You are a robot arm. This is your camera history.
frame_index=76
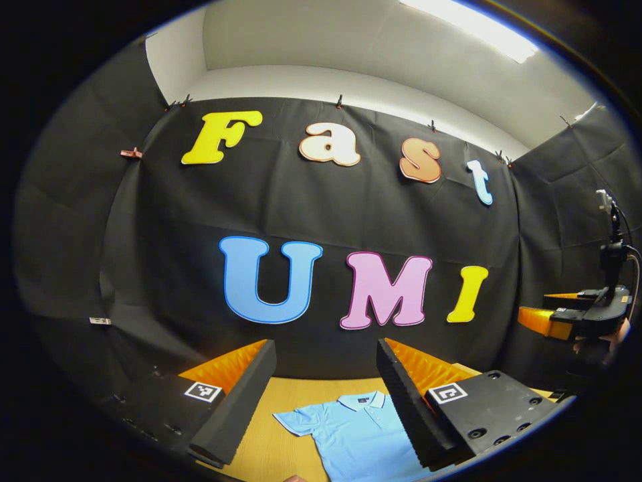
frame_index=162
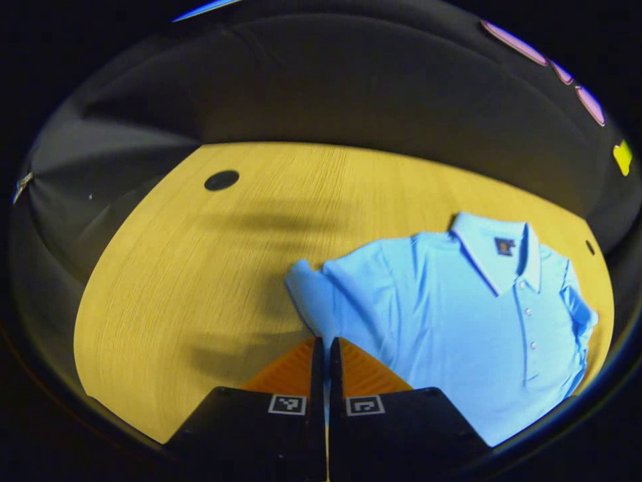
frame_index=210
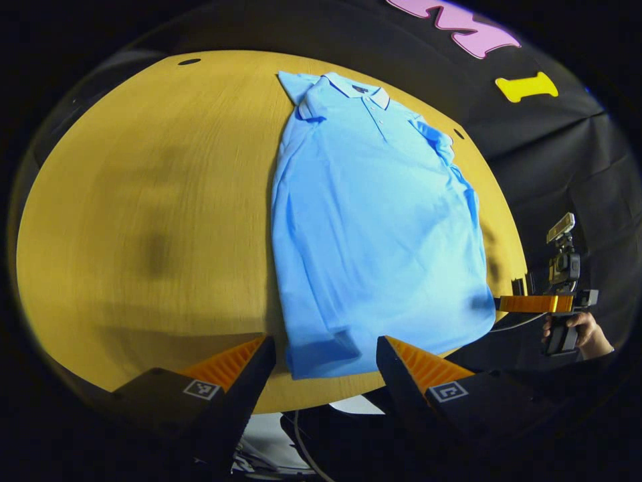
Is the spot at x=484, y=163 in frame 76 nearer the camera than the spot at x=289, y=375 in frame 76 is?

Nope.

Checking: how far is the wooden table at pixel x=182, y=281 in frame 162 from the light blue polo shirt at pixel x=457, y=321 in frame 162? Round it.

10 in.

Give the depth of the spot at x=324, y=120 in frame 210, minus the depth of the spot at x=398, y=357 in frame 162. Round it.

4 in.

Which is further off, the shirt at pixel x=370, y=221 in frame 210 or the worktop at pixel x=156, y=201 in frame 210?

The shirt.

